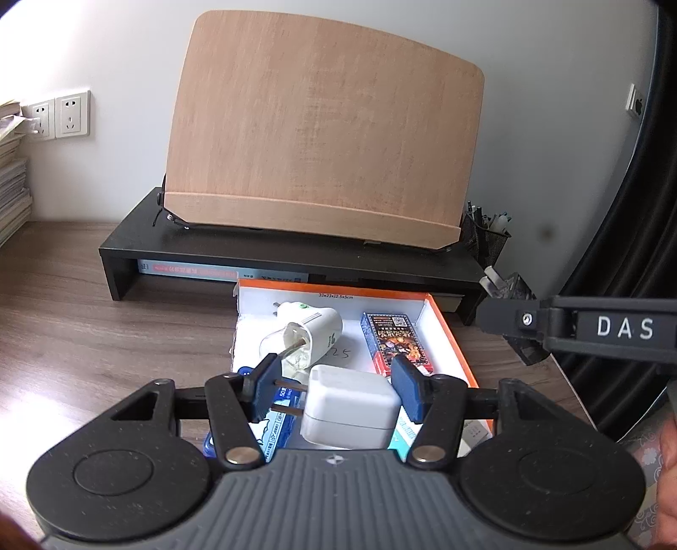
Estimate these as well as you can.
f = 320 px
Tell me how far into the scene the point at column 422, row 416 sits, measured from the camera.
about 96 millimetres
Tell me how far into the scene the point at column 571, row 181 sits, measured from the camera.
about 530 millimetres
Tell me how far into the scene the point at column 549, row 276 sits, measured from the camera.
about 690 millimetres
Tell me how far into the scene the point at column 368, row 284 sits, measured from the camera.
about 369 millimetres
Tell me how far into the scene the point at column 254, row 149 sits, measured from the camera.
about 330 millimetres
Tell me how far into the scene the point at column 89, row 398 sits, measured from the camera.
about 217 millimetres
